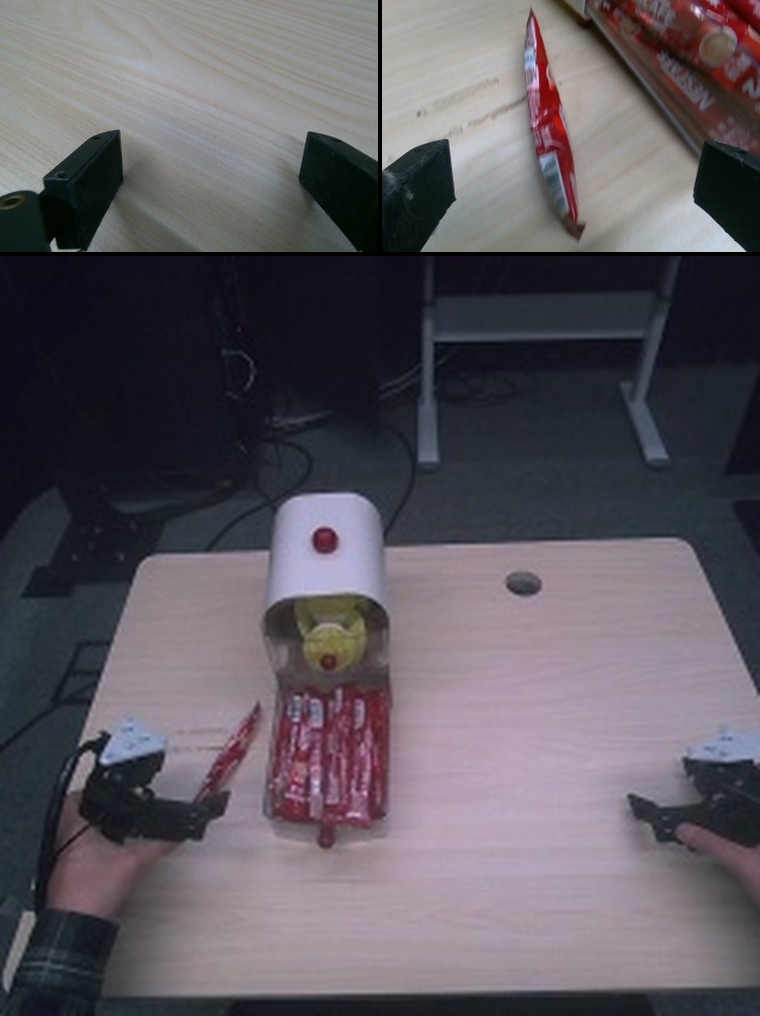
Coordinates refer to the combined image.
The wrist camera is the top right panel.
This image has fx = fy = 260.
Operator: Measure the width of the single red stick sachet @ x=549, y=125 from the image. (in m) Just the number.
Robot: 0.019
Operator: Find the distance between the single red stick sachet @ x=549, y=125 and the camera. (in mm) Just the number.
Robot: 142
